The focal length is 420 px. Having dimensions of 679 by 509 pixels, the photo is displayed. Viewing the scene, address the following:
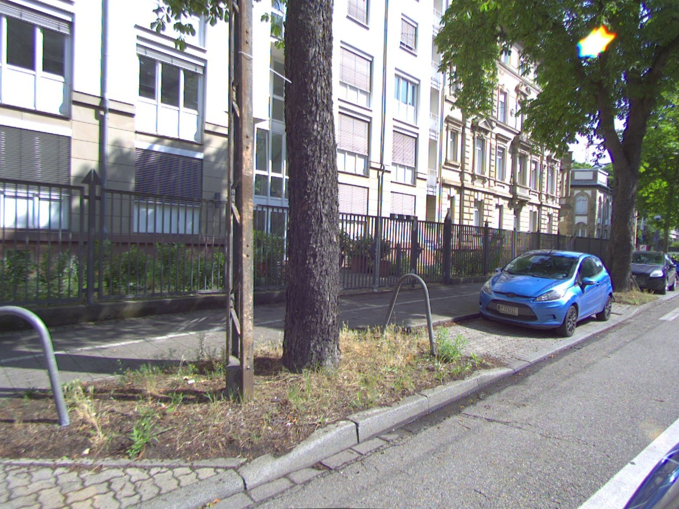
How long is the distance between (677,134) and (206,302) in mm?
22299

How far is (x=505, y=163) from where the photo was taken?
29.5 m

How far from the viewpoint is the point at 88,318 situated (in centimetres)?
642

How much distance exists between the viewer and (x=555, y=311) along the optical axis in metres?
7.29

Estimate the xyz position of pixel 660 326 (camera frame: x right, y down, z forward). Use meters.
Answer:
(6.62, 1.43, 8.74)

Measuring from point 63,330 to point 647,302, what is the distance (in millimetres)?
13298

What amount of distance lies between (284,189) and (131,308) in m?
12.9

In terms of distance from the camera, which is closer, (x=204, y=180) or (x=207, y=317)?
(x=207, y=317)

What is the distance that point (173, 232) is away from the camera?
43.2 ft

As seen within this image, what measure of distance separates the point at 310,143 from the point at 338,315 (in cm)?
410

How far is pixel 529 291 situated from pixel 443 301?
2564 mm

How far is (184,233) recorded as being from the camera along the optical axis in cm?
1368

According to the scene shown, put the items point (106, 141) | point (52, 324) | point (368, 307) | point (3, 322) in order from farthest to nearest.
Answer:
point (106, 141), point (368, 307), point (52, 324), point (3, 322)

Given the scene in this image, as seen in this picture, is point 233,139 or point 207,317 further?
point 207,317

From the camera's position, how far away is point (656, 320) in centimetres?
935

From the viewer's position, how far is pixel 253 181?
3.46 metres

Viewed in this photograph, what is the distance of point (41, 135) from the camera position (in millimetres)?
10842

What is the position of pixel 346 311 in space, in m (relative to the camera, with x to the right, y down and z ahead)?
(0.13, 1.04, 7.98)

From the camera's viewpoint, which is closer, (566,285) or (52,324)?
(52,324)

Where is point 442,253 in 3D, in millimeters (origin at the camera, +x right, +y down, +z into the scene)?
(3495, -45, 14312)

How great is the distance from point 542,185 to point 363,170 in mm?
21082

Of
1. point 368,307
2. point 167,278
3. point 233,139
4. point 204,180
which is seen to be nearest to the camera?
point 233,139

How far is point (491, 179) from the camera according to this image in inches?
1091
